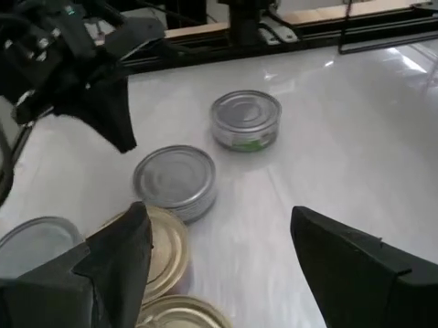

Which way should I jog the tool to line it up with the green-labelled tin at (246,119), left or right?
right
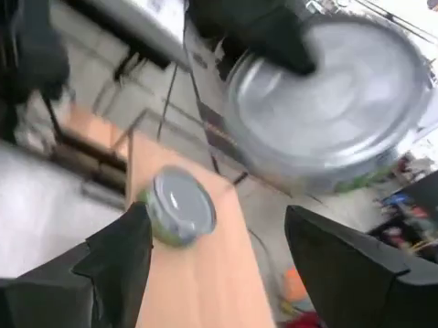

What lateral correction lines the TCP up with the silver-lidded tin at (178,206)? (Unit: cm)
2.8 to the left
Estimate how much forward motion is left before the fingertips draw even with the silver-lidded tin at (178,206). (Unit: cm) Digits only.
15.4
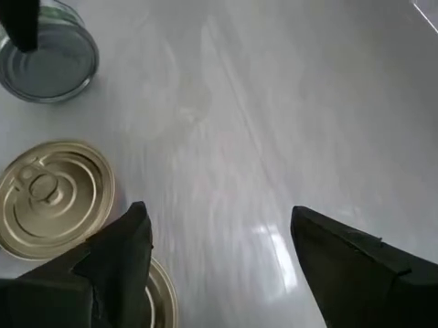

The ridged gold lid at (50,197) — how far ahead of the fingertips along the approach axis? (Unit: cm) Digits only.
8.3
